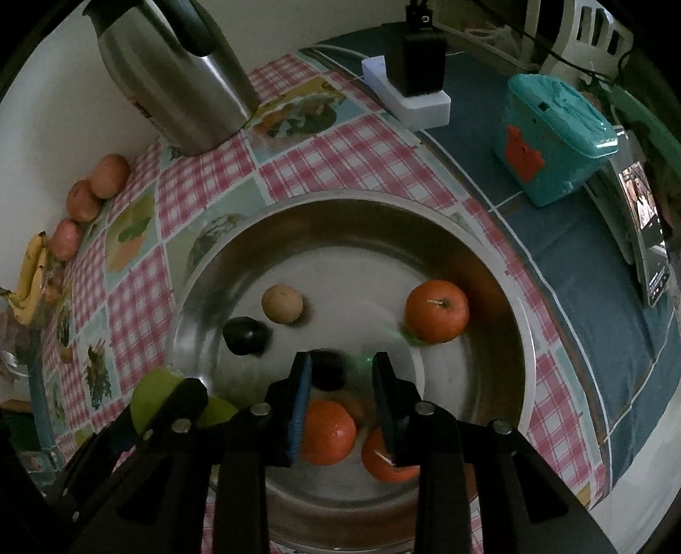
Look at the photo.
As for point [406, 145] and the dark plum near [247, 337], the farther away is point [406, 145].
The segment joining point [249, 373] and the dark plum near [247, 337] has a length of 0.030 m.
The distance between the lens and the metal bowl near [502, 298] is 0.121 m.
Between point [518, 332] and point [316, 271], the nearer to the camera turns out to be point [518, 332].
The distance from the camera to the tan round fruit near [282, 304] is 0.156 m.
